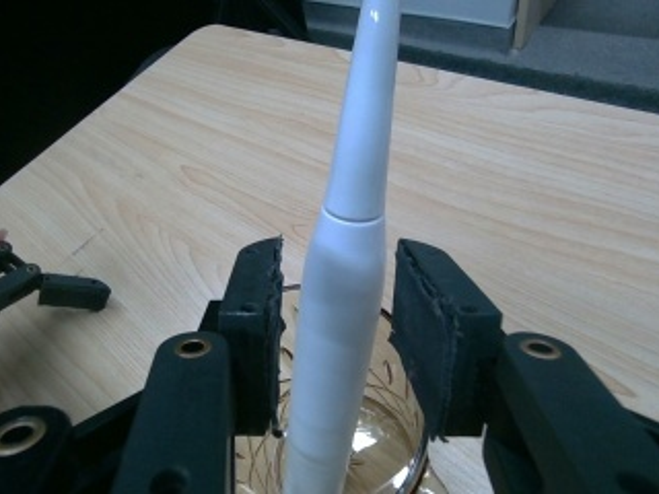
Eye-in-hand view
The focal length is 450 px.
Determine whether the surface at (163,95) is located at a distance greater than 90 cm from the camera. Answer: nope
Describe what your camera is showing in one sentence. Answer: A slim white object with a tapered top stands between two black gripper fingers, with a patterned amber-tinted glass container below on a light wood-grain table.
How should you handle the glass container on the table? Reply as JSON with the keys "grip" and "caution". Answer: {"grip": "gentle but secure", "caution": "avoid squeezing hard or knocking it, as glass can break"}
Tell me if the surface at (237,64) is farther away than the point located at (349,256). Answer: yep
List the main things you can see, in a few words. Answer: Gripper fingers, white tapered object, glass container, wooden table
